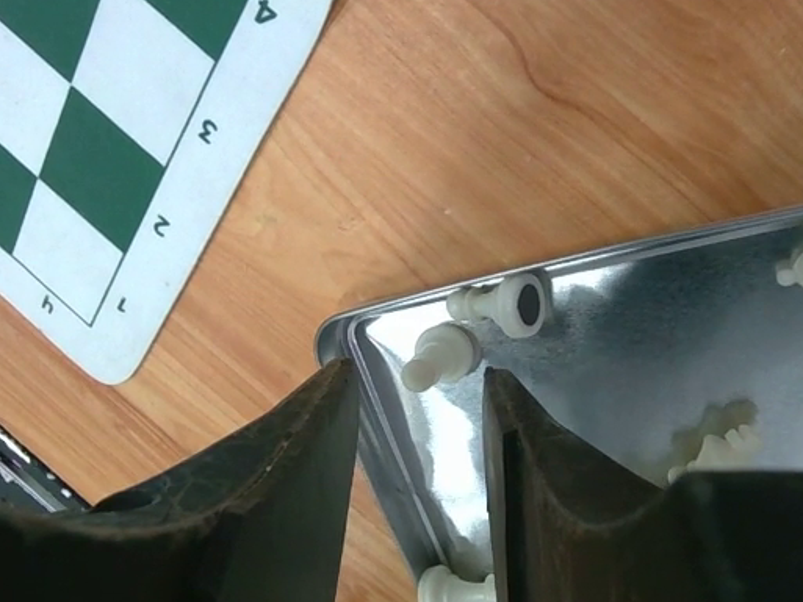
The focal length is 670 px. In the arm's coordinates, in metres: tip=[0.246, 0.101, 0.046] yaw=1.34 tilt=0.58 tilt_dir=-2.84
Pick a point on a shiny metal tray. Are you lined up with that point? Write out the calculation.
Shiny metal tray: at (666, 318)
Spot straight below the gripper: (454, 330)
Gap right in the image ≈ 0.051 m
Gap up in the image ≈ 0.008 m
Image right, in the arm's axes = (cos(yaw), sin(yaw)) = (cos(1.34), sin(1.34)) = (0.229, 0.973)
Image up, in the arm's axes = (-sin(yaw), cos(yaw)) = (-0.973, 0.229)
Move = gap right × image right + gap up × image up = 0.051 × (0.229, 0.973) + 0.008 × (-0.973, 0.229) = (0.004, 0.051) m
Goal = tip + move = (0.246, 0.101) + (0.004, 0.051) = (0.250, 0.152) m
Distance to move = √(0.004² + 0.051²) = 0.051 m
Lined up (within 0.02 m)? 0.051 ≥ 0.02, so no
